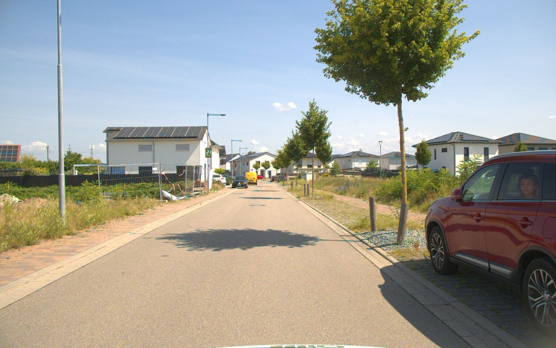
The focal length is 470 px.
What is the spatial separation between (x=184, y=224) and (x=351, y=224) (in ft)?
15.9

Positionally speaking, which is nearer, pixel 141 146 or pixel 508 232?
pixel 508 232

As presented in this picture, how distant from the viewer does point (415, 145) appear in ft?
214

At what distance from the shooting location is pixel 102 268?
741cm

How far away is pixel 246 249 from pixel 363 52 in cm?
460

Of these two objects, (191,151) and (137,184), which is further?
(191,151)

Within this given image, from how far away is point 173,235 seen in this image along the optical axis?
11262mm

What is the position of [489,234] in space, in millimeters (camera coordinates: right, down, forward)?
(2411, 698, 5450)

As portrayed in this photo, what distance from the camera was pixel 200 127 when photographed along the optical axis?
60.5 metres

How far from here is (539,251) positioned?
15.2 ft

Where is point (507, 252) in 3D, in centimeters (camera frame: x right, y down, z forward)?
(244, 84, 508)

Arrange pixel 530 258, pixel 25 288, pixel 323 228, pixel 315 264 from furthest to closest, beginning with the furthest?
pixel 323 228, pixel 315 264, pixel 25 288, pixel 530 258

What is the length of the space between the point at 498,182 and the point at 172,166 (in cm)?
5388

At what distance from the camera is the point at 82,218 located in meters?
11.9

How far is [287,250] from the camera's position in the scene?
921 cm

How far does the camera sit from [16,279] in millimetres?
6483

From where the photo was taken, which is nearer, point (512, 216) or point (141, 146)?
point (512, 216)

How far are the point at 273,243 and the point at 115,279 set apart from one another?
4117 mm

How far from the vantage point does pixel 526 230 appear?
184 inches

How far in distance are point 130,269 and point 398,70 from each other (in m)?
6.33

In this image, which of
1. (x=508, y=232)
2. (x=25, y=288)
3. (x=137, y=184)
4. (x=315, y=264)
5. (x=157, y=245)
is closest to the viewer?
(x=508, y=232)

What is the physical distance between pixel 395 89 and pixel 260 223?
5.95m

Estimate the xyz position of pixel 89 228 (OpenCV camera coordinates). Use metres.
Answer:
(-4.91, 1.40, 11.90)
